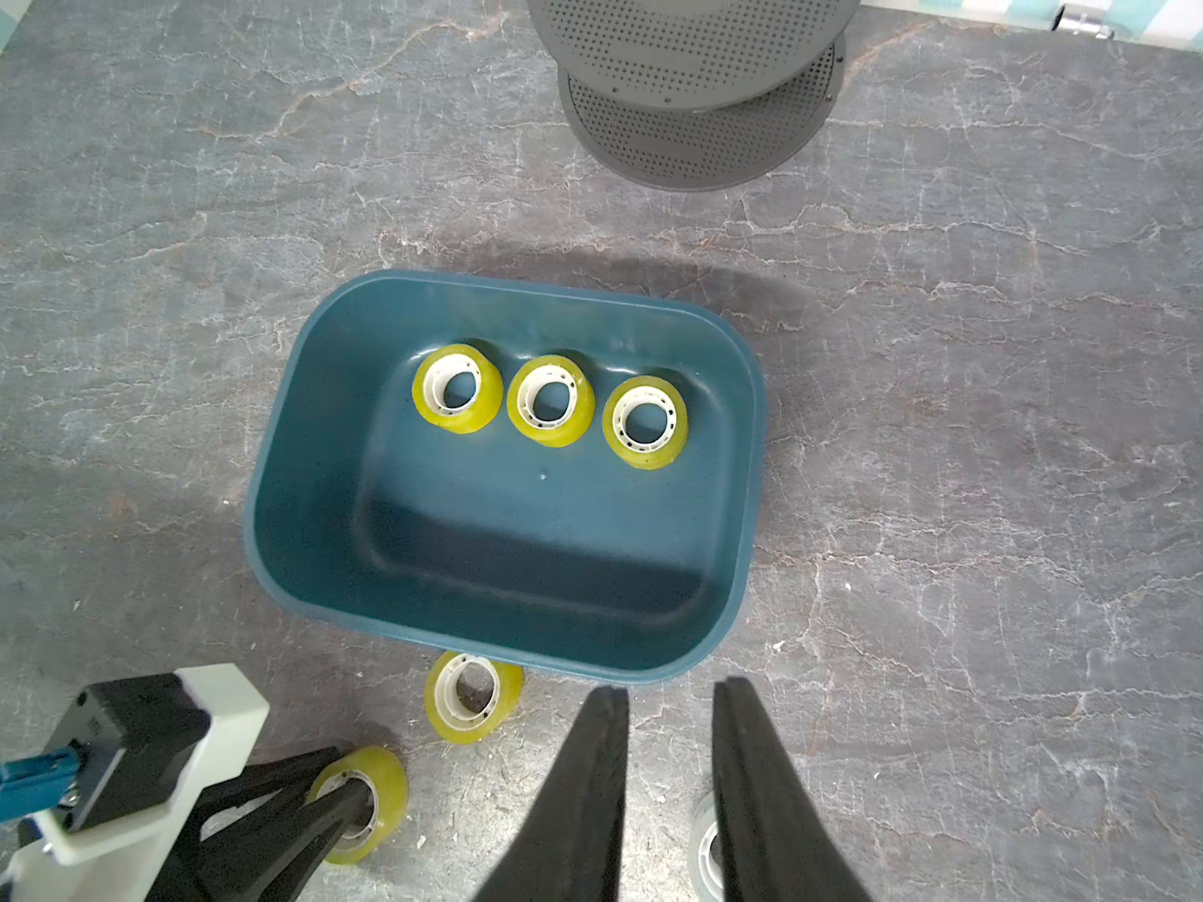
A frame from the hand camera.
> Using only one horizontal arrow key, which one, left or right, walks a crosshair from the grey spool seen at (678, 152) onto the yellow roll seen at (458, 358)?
left
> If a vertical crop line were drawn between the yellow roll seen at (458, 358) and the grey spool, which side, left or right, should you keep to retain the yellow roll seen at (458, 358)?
left
